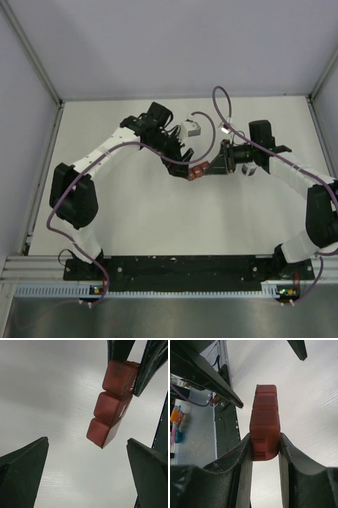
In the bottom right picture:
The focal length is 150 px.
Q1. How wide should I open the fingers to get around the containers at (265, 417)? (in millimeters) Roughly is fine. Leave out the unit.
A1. 23

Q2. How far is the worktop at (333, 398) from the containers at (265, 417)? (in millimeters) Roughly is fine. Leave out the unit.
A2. 199

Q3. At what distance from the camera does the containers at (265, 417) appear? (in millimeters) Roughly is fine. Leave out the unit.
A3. 121

